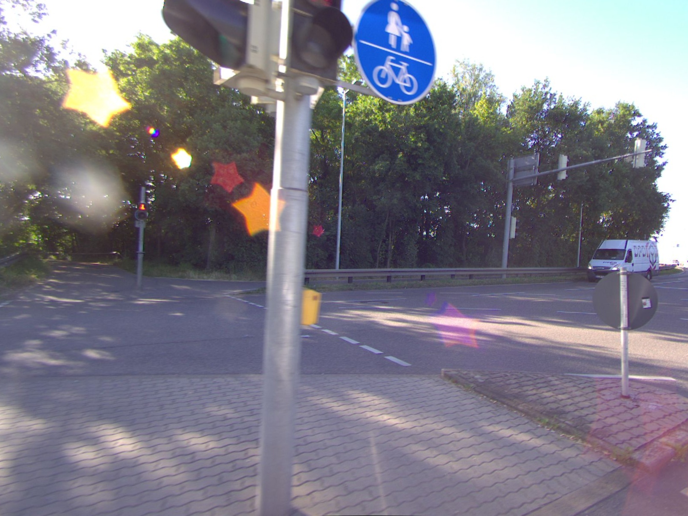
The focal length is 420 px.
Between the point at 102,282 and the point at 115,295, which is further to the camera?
the point at 102,282

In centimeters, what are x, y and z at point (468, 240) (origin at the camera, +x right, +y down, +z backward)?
(877, -115, -2903)

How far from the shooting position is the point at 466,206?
932 inches

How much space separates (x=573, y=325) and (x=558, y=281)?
14208 mm

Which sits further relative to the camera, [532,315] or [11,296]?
[11,296]

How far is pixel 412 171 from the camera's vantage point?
65.2 ft

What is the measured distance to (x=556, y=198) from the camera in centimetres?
3178

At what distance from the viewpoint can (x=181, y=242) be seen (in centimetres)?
2156

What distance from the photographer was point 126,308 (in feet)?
32.1

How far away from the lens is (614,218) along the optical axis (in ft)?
124

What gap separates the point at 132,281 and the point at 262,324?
10.4 m

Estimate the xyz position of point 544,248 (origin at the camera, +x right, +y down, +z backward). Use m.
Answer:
(15.44, -0.69, -31.51)

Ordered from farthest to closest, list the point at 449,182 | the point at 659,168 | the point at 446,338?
the point at 659,168 → the point at 449,182 → the point at 446,338

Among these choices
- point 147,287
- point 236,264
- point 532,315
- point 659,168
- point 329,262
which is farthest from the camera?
point 659,168

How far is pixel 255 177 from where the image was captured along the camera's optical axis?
17.9m

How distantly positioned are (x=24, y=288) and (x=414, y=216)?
56.0ft

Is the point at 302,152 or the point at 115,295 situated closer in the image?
the point at 302,152

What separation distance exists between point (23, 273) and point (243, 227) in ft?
26.1

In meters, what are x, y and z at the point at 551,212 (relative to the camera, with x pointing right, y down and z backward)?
(16.58, -3.51, -32.66)

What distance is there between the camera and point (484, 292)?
49.8ft

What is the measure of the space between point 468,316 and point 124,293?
10.3 m

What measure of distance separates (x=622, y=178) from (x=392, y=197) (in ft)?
72.4

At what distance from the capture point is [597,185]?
2559cm
